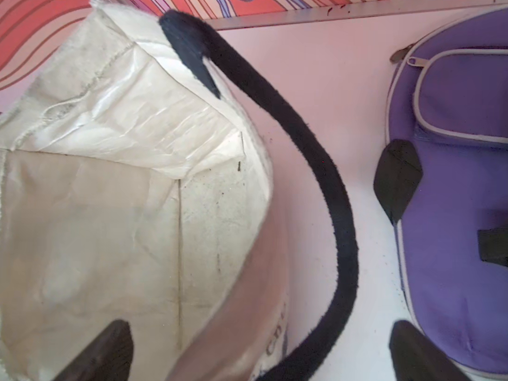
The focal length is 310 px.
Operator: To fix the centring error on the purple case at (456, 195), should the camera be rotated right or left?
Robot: Right.
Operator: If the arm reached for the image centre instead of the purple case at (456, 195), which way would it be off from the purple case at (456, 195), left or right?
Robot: Left.
